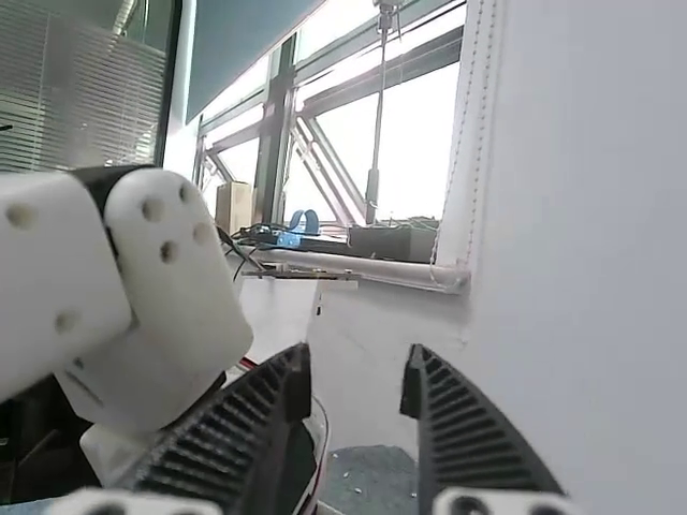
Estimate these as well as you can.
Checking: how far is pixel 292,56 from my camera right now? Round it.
6 ft
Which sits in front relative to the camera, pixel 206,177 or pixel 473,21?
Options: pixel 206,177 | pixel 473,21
pixel 473,21
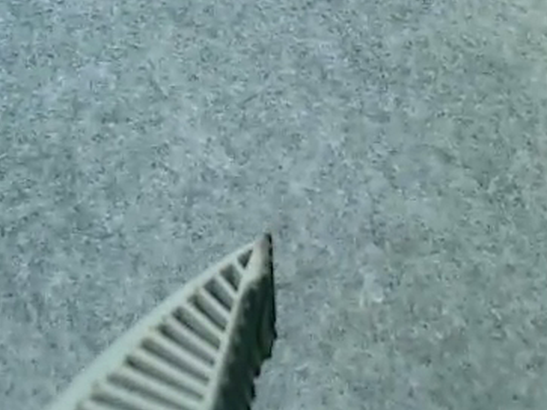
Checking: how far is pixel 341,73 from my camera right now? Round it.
1 ft
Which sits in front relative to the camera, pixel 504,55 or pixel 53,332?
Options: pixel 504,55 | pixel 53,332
pixel 53,332
